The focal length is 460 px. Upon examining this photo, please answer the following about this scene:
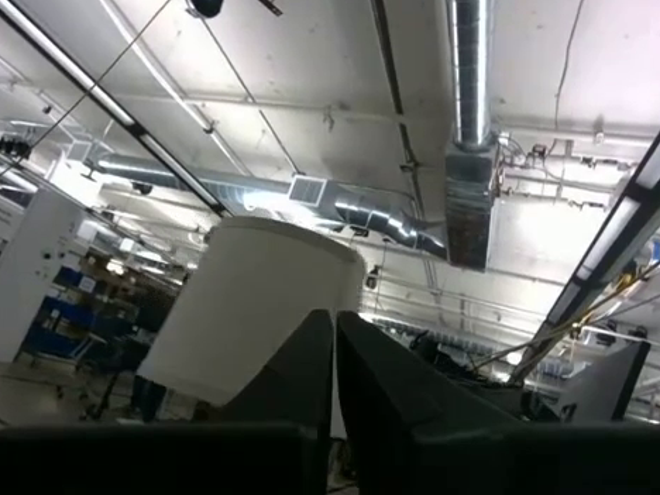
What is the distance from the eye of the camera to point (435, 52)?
246.2cm

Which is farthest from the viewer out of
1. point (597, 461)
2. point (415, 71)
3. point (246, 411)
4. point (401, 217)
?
point (401, 217)

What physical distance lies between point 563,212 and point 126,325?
14.397 ft

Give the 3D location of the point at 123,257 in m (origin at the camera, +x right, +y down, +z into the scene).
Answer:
(-2.505, 0.121, 5.340)

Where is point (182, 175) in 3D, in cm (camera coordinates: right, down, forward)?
(-141.0, -68.5, 426.2)

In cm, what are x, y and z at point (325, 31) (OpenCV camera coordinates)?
(-3.2, -119.4, 253.2)

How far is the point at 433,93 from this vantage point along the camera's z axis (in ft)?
8.986

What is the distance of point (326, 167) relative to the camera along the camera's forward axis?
12.621 ft

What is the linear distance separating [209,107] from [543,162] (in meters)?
2.411

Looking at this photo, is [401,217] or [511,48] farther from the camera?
[401,217]

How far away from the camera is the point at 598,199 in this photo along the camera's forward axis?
303.9 cm

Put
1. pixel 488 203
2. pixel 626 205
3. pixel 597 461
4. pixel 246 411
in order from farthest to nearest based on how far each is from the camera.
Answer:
pixel 488 203, pixel 626 205, pixel 246 411, pixel 597 461

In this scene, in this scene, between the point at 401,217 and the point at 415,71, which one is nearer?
the point at 415,71

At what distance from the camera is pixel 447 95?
2.721m

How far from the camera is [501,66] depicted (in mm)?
2398

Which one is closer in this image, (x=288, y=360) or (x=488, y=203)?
(x=288, y=360)

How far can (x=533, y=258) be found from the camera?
3.898 meters

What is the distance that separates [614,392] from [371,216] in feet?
9.843

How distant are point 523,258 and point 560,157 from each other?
1303 millimetres

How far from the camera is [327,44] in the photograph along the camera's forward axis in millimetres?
2611

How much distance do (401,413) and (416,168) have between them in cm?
355.1

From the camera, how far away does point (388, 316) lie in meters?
5.402

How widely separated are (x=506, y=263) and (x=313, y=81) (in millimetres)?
2353
